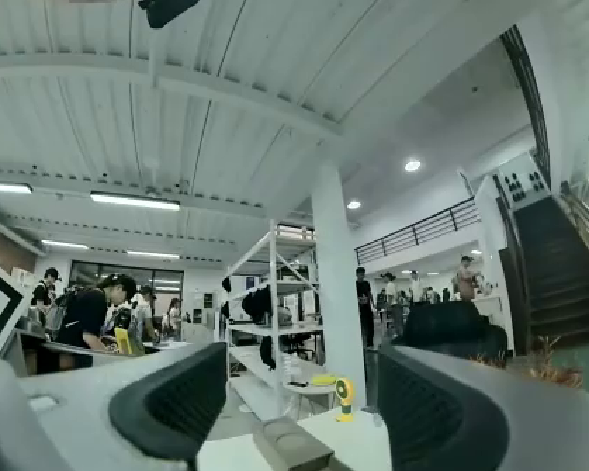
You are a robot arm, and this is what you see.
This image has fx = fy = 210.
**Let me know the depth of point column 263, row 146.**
around 230 cm

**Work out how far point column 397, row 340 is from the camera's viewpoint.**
around 90 cm

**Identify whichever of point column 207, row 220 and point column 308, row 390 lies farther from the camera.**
point column 207, row 220

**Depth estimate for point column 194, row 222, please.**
around 394 cm

